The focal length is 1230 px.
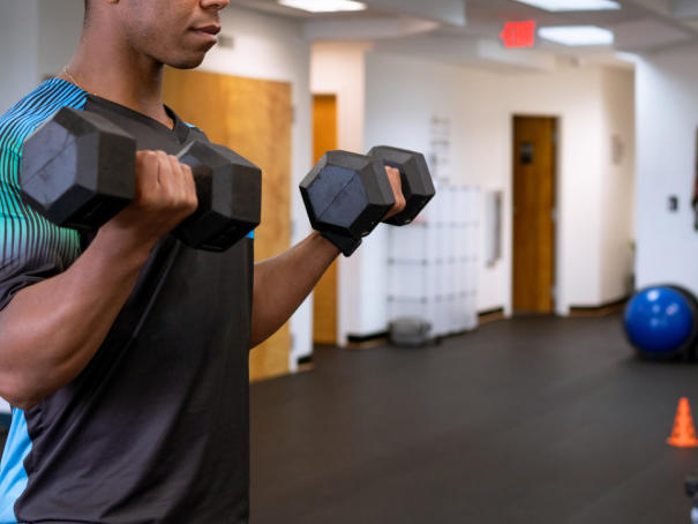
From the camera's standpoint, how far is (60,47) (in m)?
6.91

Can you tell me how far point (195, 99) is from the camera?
7839mm

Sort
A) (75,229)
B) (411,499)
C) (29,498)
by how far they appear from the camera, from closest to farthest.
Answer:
(75,229), (29,498), (411,499)

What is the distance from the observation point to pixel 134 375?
120 centimetres

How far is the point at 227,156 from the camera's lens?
1.06 meters

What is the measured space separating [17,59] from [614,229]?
8.89 meters

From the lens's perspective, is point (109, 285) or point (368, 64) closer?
point (109, 285)

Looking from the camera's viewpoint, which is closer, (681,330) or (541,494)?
(541,494)

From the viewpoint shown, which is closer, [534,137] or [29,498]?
[29,498]

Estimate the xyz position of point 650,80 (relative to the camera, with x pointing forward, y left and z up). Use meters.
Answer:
(10.57, -2.55, 1.54)

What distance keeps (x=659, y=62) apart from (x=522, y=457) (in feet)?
17.2

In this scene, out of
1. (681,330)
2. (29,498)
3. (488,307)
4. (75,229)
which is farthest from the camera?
(488,307)

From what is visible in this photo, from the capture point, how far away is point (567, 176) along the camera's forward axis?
1359 cm

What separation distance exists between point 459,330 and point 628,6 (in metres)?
4.09

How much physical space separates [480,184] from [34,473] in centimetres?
1170

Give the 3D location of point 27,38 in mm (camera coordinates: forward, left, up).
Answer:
(6750, 1783, 1237)

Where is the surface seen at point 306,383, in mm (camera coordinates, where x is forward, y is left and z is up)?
(8658, 302, -856)

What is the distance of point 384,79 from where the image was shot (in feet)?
35.9

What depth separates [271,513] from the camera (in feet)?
16.8

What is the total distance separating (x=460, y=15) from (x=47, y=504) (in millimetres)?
7772

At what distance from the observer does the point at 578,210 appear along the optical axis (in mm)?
13609

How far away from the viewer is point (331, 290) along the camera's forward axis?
1089 cm

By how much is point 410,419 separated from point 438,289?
12.9 ft
